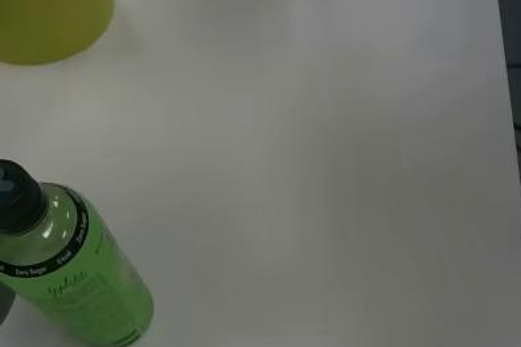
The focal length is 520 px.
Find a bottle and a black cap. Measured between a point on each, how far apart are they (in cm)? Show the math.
Bottle: pixel (57, 250), depth ≈ 26.8 cm
Black cap: pixel (5, 195), depth ≈ 23.6 cm
Gap in the image plane ≈ 2.8 cm
Depth gap = 26.8 − 23.6 = 3.2 cm
Distance = √(gap in the image plane² + depth gap²) = √(2.8² + 3.2²) = 4.3 cm
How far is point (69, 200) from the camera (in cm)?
27.8
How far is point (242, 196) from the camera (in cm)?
47.4
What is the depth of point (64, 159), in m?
0.49
